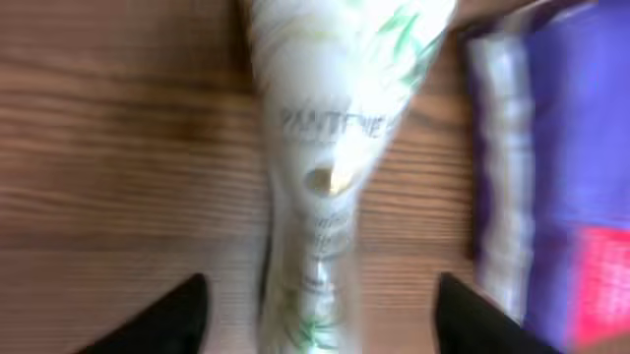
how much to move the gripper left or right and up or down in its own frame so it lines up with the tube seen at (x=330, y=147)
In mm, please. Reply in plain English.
To center the tube seen at (x=330, y=147) on the tool axis, the gripper moves 5 millimeters to the right and 41 millimeters up.
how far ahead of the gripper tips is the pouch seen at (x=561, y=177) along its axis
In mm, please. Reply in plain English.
Measured along the approach axis, the fingertips are short of the pouch seen at (x=561, y=177) by 19 millimeters.
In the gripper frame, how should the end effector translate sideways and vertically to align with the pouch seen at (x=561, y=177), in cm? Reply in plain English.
To center the pouch seen at (x=561, y=177) on the tool axis, the gripper moves 7.8 centimeters to the right and 2.8 centimeters up.
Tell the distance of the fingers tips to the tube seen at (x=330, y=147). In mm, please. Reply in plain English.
Right now, the tube seen at (x=330, y=147) is 43 millimeters from the gripper tips.
